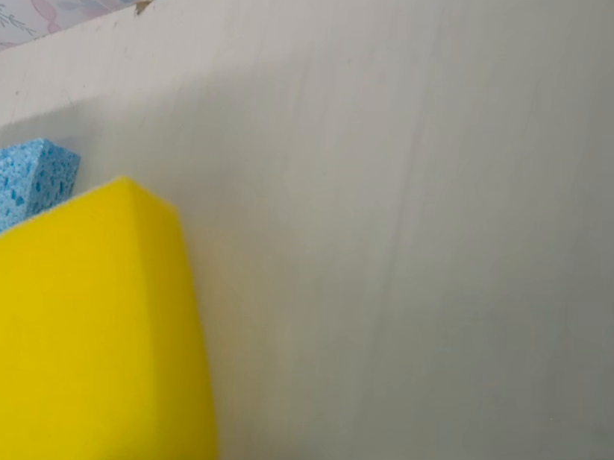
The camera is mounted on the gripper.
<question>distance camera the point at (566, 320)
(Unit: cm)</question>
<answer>8.9 cm</answer>
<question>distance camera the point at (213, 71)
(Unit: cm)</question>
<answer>13.8 cm</answer>
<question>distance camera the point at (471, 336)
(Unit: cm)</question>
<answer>9.3 cm</answer>
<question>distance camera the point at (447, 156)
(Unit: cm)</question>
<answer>10.3 cm</answer>
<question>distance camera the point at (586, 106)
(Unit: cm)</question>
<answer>9.7 cm</answer>
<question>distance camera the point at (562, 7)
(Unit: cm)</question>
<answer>10.3 cm</answer>
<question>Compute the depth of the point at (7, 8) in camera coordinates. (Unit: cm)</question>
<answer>56.7 cm</answer>
